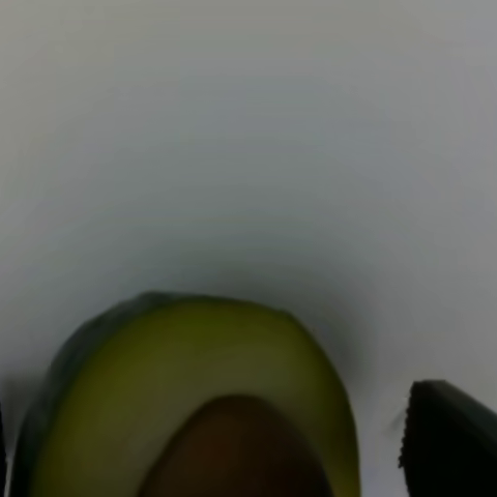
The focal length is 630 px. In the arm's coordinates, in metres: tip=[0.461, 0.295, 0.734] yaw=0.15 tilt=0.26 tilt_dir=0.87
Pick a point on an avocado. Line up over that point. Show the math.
Avocado: at (191, 384)
Spot straight below the gripper: (203, 405)
Error right in the picture: about -0.006 m
Error up in the picture: about 0.014 m
Picture right, in the arm's axes = (cos(yaw), sin(yaw)) = (cos(0.15), sin(0.15)) = (0.989, 0.149)
Picture up, in the arm's axes = (-sin(yaw), cos(yaw)) = (-0.149, 0.989)
Move = error right * picture right + error up * picture up = -0.006 * (0.989, 0.149) + 0.014 * (-0.149, 0.989) = (-0.008, 0.013) m
Target = tip + move = (0.461, 0.295) + (-0.008, 0.013) = (0.453, 0.308) m
Distance to move = sqrt((-0.008)^2 + 0.013^2) = 0.015 m
Lined up already (within 0.02 m)? 0.015 < 0.02, so yes
